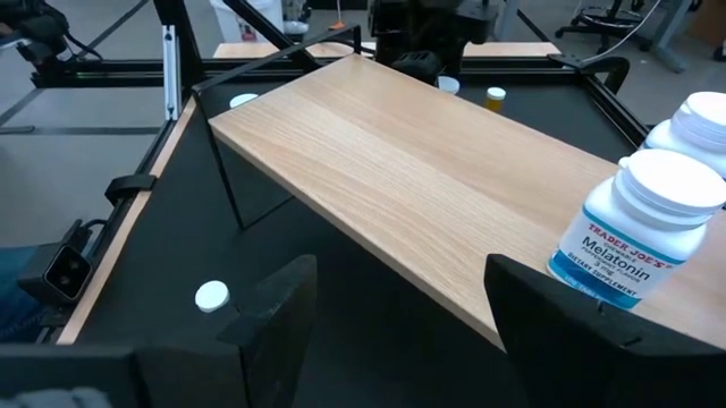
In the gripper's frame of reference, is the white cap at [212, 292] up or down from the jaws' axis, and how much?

120 mm down

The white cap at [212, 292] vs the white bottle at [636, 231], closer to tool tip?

white bottle

